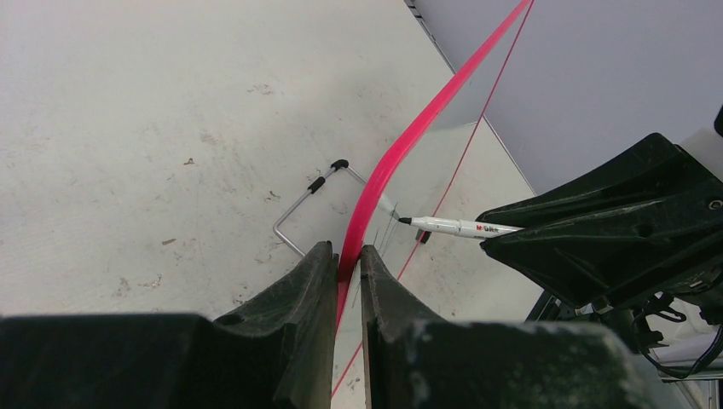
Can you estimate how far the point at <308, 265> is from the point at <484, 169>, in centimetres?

68.0 cm.

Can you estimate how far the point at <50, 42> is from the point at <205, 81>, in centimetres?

14.6 cm.

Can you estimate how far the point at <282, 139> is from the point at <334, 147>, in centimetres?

7.9 cm.

